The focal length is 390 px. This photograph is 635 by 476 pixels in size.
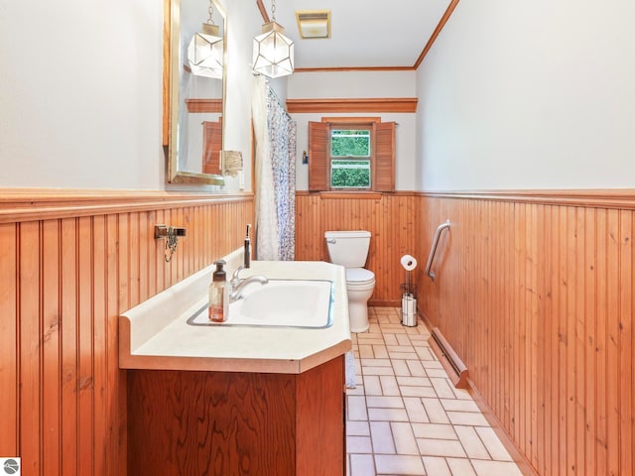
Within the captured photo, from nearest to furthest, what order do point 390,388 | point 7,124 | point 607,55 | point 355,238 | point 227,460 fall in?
point 7,124 → point 227,460 → point 607,55 → point 390,388 → point 355,238

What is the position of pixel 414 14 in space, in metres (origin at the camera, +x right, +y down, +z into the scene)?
(0.73, -1.69, 2.93)

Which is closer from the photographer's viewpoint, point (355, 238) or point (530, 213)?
point (530, 213)

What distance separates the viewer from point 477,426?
2.01 meters

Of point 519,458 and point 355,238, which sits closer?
point 519,458

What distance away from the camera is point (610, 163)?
1.17 m

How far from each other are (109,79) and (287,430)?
36.7 inches

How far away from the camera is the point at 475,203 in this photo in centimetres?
228

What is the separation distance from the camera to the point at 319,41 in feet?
11.1

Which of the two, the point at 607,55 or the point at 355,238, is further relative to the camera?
the point at 355,238

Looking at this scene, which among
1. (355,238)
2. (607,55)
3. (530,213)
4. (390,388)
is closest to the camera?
(607,55)

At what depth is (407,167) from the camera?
4109 millimetres

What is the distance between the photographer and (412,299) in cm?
356

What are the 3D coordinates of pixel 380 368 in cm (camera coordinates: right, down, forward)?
(43, 90, 267)

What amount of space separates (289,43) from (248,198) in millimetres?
915

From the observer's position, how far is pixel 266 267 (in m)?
2.12

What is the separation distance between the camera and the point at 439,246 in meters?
3.12

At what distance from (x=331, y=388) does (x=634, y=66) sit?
1.20 meters

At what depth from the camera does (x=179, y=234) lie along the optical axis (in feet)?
3.84

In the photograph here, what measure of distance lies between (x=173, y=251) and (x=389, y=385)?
174 cm

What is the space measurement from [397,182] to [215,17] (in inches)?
110

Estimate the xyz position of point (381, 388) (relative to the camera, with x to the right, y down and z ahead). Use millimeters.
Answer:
(395, 928, 2398)

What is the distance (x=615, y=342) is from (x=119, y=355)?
1.35 m
